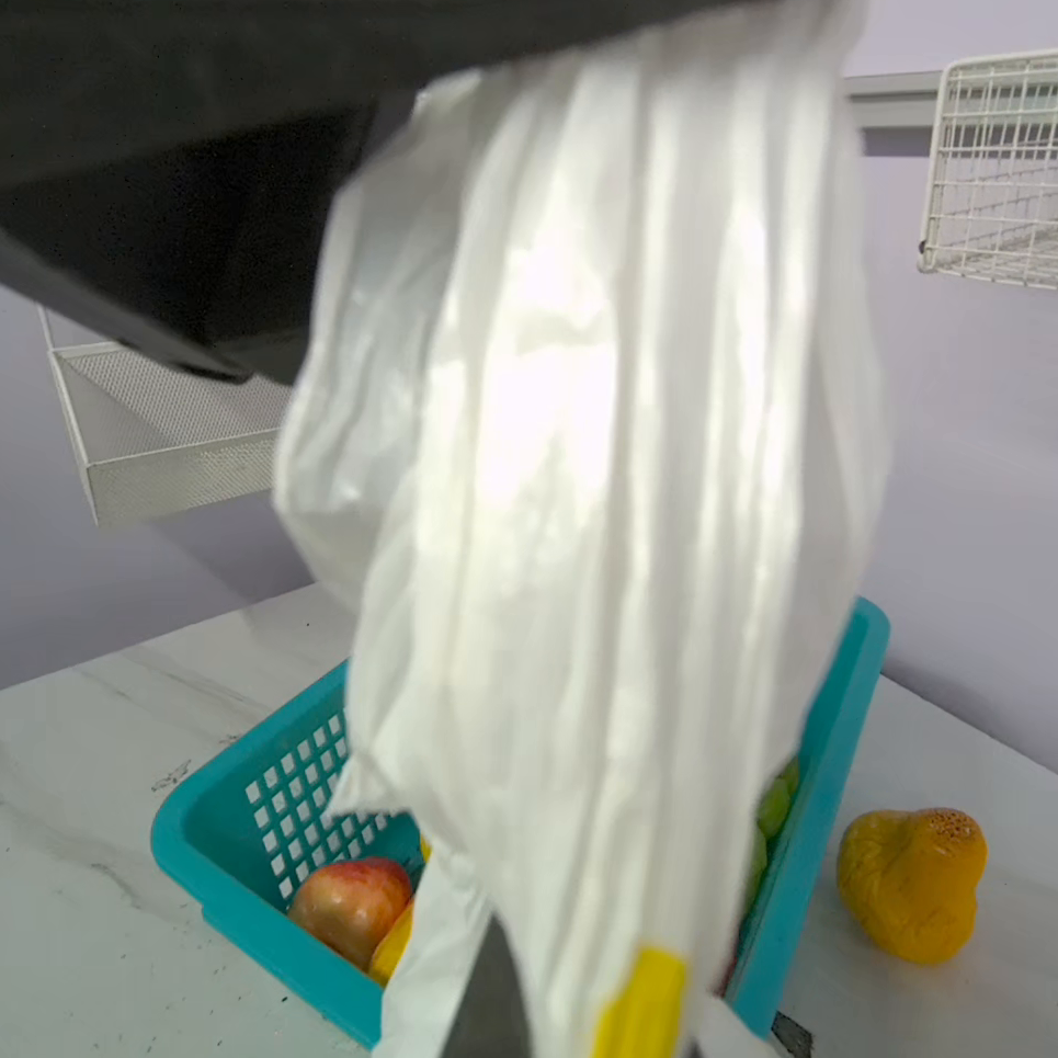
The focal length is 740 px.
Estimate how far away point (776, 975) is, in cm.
26.6
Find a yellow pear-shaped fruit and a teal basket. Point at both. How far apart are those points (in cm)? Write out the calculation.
Yellow pear-shaped fruit: pixel (912, 860), depth ~ 35.4 cm
Teal basket: pixel (239, 837), depth ~ 35.3 cm
Offset across the image ~ 32.3 cm
Depth offset = 35.4 - 35.3 = 0.1 cm
Straight-line distance = sqrt(offset across the image**2 + depth offset**2) = sqrt(32.3**2 + 0.1**2) = 32.3 cm
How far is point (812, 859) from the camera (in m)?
0.306
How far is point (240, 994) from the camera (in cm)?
36.5
